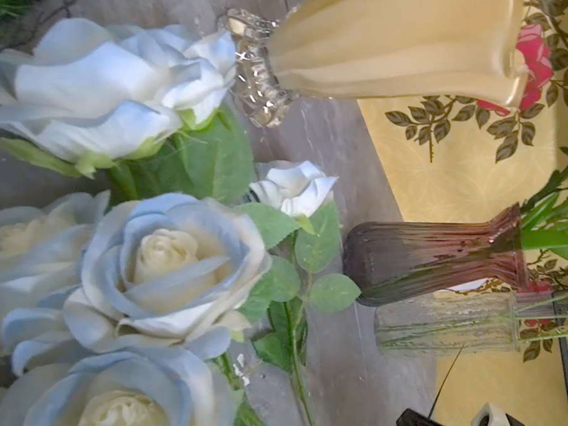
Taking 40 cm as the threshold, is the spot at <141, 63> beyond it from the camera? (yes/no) No
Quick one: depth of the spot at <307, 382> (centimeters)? 40.4 cm
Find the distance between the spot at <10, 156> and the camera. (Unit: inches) 9.0 in
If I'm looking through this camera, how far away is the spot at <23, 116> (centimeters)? 19.0 cm
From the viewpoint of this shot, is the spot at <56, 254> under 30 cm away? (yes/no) Yes
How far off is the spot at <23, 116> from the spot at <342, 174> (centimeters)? 40.5 cm
